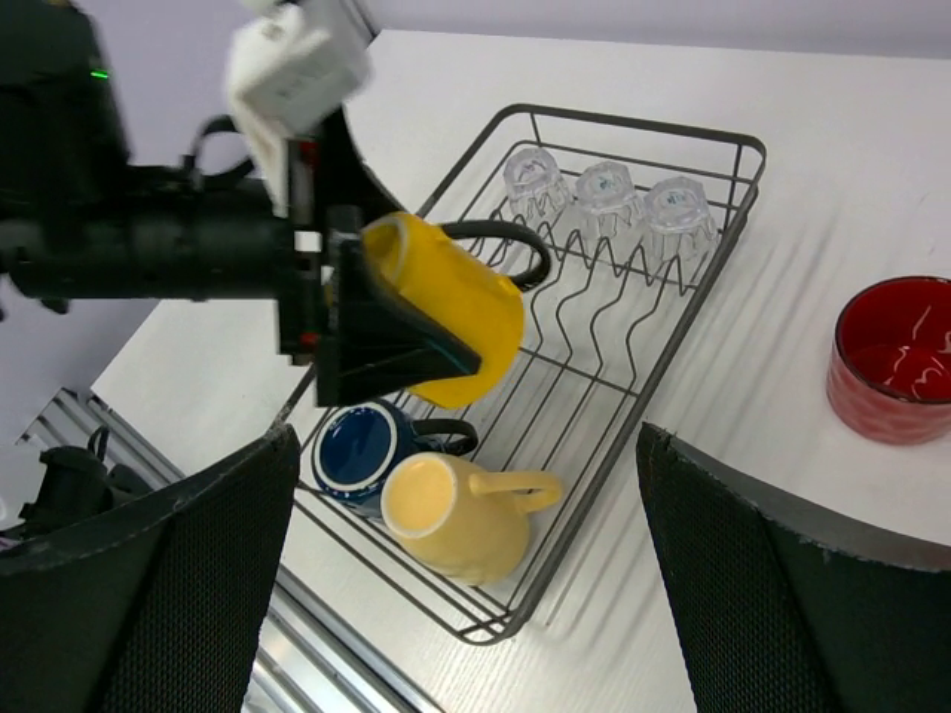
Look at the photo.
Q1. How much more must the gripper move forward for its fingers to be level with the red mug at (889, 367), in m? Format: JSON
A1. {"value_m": 0.179}

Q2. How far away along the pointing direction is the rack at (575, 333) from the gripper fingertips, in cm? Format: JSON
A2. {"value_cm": 28.0}

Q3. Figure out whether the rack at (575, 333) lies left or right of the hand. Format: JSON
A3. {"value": "right"}

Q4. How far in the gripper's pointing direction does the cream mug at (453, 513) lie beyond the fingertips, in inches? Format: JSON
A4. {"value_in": 3.1}

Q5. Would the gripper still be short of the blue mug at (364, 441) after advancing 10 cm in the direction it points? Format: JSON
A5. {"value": true}

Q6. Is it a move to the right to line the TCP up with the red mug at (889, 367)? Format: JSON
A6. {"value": true}

